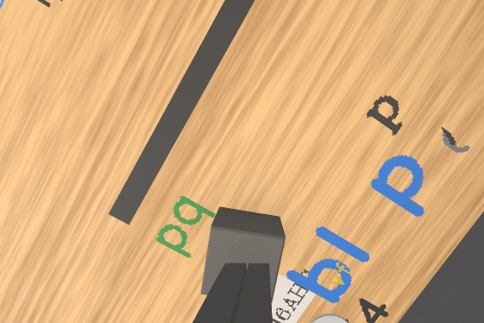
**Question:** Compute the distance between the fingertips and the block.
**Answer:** 0.9 cm

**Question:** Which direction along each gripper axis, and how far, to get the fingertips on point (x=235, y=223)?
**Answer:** Left: 0.6 cm, up: 1.1 cm, forward: 1.4 cm

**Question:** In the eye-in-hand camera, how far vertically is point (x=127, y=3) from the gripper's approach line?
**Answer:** Up: 8.4 cm

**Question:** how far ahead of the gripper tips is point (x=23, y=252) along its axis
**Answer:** 2.2 cm

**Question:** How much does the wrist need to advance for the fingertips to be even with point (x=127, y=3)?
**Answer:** 4.1 cm

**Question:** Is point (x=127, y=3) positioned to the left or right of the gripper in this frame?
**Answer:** Left

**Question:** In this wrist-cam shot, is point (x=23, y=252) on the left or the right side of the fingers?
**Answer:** Left

